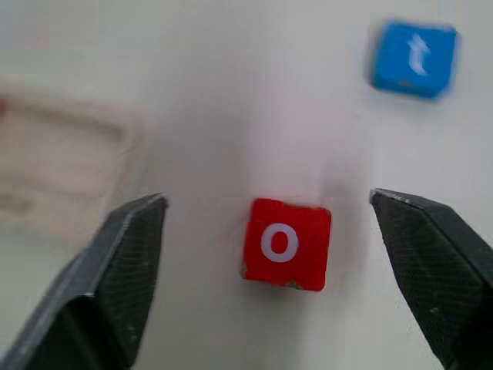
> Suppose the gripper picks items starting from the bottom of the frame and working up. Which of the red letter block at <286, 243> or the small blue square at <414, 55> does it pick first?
the red letter block
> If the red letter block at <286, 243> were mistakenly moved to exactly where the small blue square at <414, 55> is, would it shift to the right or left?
right
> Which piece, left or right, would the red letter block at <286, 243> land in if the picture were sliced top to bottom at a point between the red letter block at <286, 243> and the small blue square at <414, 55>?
left
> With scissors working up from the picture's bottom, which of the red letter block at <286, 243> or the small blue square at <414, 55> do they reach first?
the red letter block
